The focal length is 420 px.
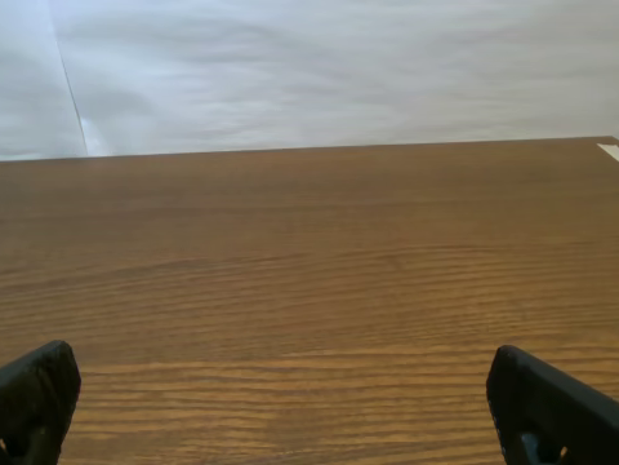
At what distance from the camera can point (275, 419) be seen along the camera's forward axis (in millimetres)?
266

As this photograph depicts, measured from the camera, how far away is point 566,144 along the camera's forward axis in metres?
0.665

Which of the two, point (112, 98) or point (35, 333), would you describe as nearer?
point (35, 333)

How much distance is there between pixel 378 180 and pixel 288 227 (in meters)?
0.161

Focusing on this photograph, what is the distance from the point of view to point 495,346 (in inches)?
12.72

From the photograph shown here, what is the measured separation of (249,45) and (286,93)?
0.080 m

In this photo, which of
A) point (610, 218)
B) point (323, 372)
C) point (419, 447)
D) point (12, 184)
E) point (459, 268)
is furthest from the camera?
point (12, 184)

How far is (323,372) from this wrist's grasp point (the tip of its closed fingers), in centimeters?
21.2

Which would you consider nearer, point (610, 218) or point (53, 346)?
point (53, 346)

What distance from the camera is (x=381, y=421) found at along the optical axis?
268mm

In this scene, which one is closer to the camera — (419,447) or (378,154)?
(419,447)

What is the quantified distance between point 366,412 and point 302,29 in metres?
0.470

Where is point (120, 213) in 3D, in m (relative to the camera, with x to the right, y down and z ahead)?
(-0.218, -0.022, 0.471)

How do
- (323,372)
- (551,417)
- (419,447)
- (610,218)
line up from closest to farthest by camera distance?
1. (551,417)
2. (419,447)
3. (323,372)
4. (610,218)

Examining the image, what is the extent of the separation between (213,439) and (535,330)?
0.257 meters

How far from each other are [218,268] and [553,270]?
12.32 inches

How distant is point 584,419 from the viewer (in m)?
0.071

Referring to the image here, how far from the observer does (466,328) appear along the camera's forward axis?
0.338 m

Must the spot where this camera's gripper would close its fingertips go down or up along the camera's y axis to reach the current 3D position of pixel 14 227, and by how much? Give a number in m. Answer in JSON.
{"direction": "up", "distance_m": 0.035}

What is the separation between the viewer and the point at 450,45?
583 mm

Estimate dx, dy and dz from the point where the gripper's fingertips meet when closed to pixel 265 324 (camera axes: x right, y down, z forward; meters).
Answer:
(-0.030, 0.044, 0.237)

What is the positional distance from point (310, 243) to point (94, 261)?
0.698 ft

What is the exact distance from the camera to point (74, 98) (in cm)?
55.5

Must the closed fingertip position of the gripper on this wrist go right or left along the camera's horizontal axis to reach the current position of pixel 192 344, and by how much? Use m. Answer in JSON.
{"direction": "left", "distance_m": 0.083}

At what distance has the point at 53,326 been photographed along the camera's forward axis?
1.066 ft

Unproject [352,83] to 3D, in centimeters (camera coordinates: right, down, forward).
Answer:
(5.9, -20.8, 59.5)

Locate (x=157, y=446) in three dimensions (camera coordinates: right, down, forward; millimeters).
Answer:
(-92, 129, 247)
